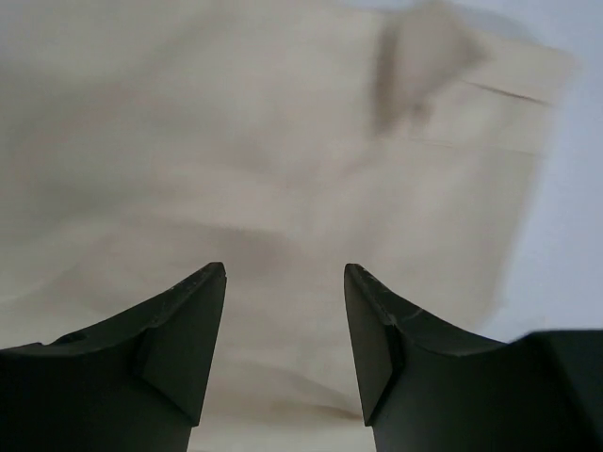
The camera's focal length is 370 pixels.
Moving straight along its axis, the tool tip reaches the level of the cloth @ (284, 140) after 93 millimetres.
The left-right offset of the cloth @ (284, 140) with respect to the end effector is 5 millimetres to the left.
